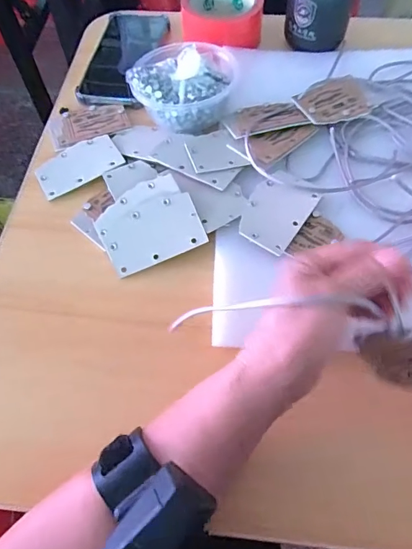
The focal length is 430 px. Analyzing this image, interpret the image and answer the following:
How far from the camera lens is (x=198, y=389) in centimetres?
26.7

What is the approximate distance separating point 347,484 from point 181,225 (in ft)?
0.782

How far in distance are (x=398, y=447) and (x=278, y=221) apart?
19.8cm

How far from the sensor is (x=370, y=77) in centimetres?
46.7

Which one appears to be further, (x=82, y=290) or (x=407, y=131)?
(x=407, y=131)

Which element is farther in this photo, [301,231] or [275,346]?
[301,231]

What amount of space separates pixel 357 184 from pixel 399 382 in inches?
7.41

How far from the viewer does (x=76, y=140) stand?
1.500 ft

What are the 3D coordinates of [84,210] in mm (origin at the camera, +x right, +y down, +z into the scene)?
(-117, -62, 412)

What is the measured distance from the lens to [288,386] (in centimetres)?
25.7

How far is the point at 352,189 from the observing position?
0.398 metres

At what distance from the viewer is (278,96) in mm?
469

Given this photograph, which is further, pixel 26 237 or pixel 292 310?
pixel 26 237

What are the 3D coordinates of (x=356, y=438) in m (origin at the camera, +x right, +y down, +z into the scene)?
(0.107, 0.117, 0.305)

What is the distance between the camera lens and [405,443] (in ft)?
0.961

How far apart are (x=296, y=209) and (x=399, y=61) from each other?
0.805 feet

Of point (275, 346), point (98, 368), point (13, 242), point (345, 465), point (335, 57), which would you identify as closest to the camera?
point (275, 346)

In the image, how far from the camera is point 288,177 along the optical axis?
15.92 inches

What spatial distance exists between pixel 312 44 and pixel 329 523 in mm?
489

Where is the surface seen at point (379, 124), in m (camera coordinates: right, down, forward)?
(0.175, -0.152, 0.433)

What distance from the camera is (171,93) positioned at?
0.424 m

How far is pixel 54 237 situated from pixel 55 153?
107 millimetres

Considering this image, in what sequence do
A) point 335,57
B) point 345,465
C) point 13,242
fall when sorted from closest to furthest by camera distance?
point 345,465
point 13,242
point 335,57
